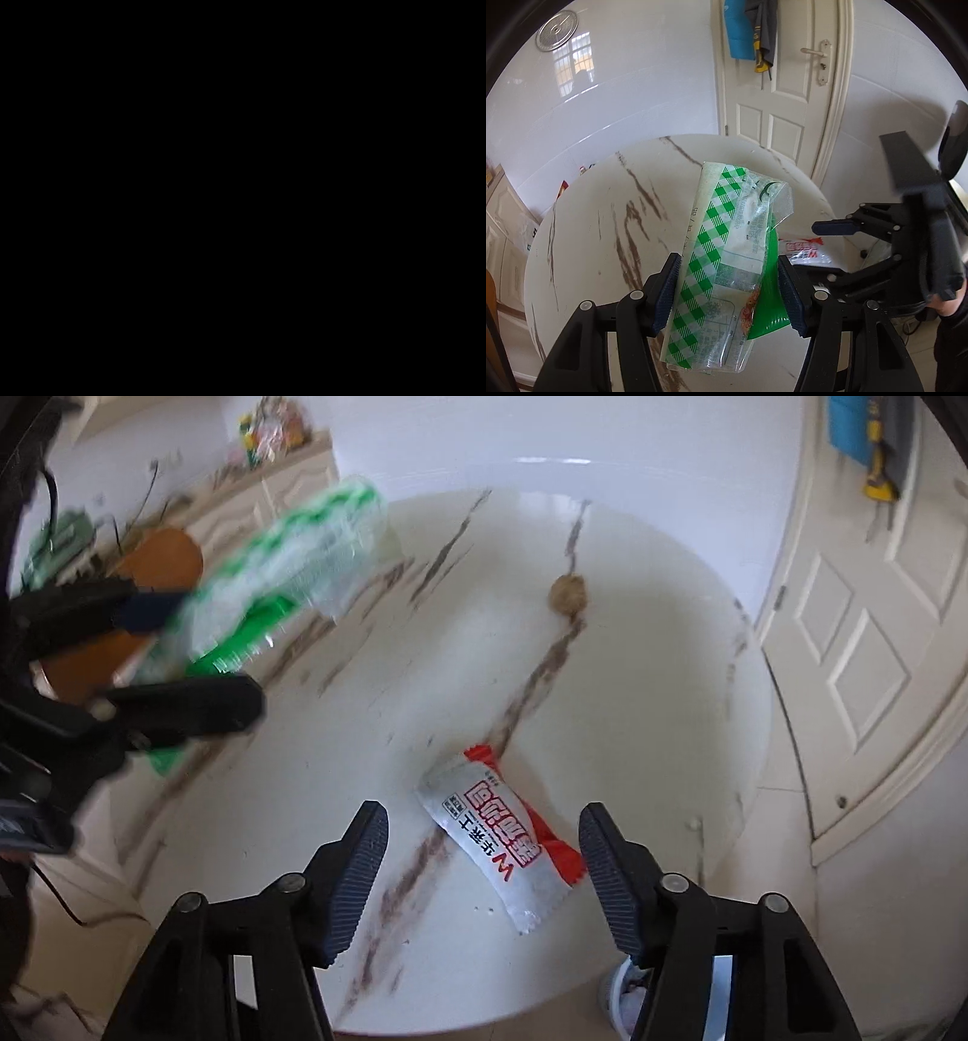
**Question:** Camera-to-round marble-look table located at 591,226 range, in centimetres?
**Answer:** 25.5 cm.

**Question:** Pick the farther one: the spot at pixel 791,351 or the spot at pixel 767,54.
**Answer:** The spot at pixel 767,54.

**Question:** Is the spot at pixel 713,57 nearer to the point the photo was taken from than the spot at pixel 601,106?
**Answer:** No.

**Question:** quick q: the spot at pixel 637,303 under 3 cm from the cam?
**Answer:** No.

**Question:** How far is the spot at pixel 641,61 from where the picture was taken, in centimetres?
**Answer:** 80.5 cm.

**Question:** What's the spatial distance between the spot at pixel 767,54 and the round marble-look table located at 591,226, in centimetres?
**Answer:** 101.3 cm.

**Question:** please estimate depth for the spot at pixel 730,160
(in centimetres)
**Answer:** 35.7 cm.

**Question:** How far does the spot at pixel 791,351 sit from the spot at pixel 713,57, in centimetres?
**Answer:** 156.5 cm.

